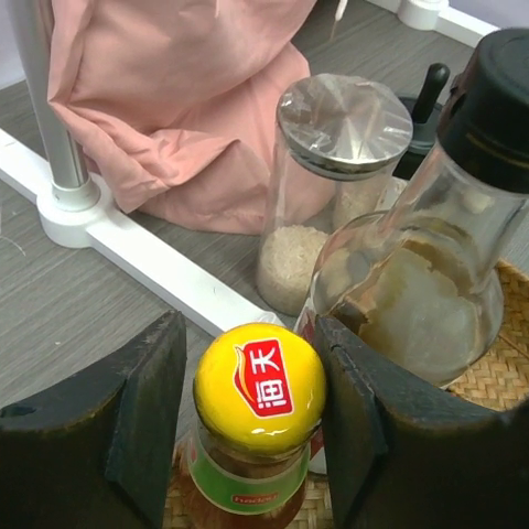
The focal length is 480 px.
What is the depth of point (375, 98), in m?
0.244
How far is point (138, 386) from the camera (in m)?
0.090
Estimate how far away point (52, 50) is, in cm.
24.3
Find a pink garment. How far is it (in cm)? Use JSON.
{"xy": [173, 71], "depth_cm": 28.3}
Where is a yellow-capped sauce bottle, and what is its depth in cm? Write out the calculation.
Position in the image: (258, 386)
Edges: (197, 418), (307, 441)
Span in pixels = sqrt((307 - 197)^2 + (441 - 418)^2) = 112 px
Real span: about 2.6 cm
Distance = focal length * real span / span in pixels = 480 * 2.6 / 112 = 11.1 cm
